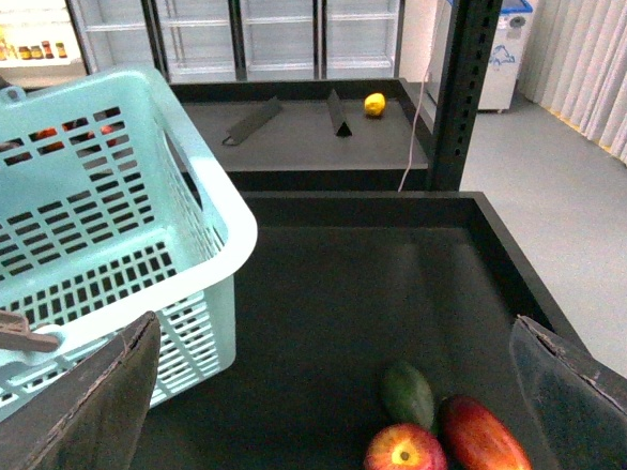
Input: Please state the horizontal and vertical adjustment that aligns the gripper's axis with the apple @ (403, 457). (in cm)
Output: right: 9.2, down: 32.3
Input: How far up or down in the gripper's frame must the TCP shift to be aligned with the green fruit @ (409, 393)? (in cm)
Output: down: 33.3
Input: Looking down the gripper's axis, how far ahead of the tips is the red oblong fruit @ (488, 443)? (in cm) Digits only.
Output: 19.2
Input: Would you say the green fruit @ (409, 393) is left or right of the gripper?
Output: right
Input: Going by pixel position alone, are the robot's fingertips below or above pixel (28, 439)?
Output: Above.
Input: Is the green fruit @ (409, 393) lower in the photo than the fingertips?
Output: Yep.
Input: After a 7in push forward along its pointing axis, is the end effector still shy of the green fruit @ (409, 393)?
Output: Yep.
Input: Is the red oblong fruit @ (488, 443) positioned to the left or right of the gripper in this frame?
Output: right
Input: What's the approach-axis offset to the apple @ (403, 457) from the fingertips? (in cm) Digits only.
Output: 17.1
